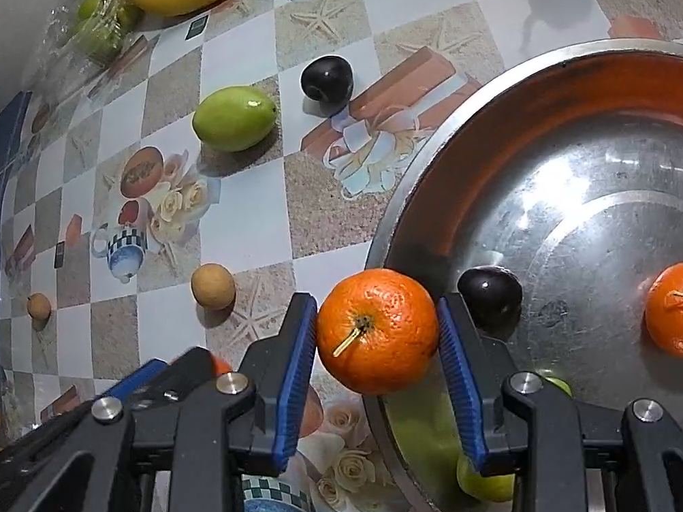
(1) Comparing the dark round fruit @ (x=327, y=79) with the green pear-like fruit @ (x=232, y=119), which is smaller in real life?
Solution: The dark round fruit.
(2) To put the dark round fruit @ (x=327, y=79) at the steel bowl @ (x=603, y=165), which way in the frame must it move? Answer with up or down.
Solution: Down.
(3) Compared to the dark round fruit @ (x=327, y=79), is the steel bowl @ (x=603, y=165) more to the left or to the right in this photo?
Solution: Right.
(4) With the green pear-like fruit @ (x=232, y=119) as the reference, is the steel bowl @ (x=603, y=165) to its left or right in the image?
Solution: Right.
